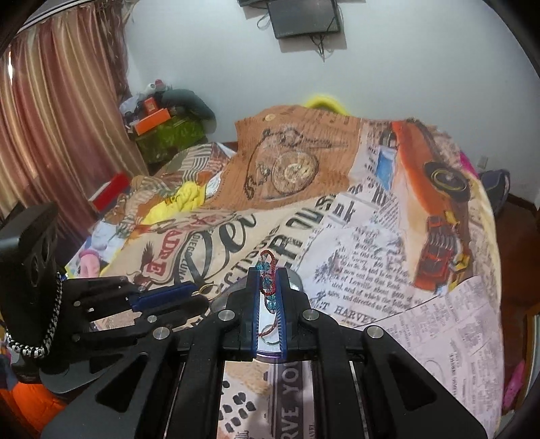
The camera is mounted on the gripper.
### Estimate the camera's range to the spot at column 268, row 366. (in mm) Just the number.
170

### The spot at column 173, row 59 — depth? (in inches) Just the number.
48.5

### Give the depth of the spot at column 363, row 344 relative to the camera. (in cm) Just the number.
6.0

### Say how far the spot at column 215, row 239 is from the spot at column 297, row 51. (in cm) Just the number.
127.6

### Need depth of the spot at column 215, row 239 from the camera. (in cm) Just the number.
33.0

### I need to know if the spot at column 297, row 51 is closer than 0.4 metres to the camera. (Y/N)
N.

